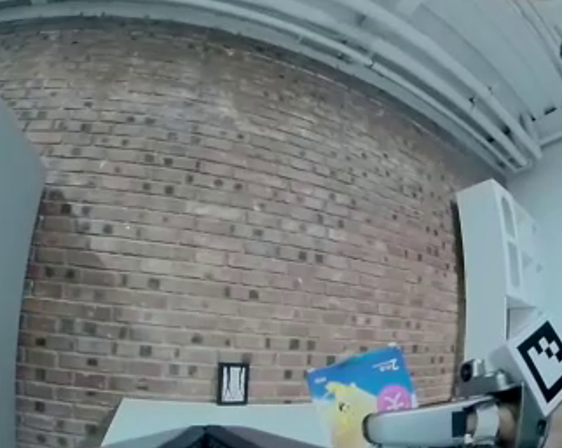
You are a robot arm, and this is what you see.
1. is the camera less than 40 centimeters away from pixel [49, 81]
No.
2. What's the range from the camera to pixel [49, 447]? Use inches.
Depth: 16.5 inches.
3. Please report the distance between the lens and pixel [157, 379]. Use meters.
0.680 meters.
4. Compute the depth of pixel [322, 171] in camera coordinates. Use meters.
The camera is 1.264 meters from pixel [322, 171].
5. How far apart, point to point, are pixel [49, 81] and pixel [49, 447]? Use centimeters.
It comes to 148.5 centimeters.
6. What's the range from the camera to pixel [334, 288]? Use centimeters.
110.0 centimeters from the camera.
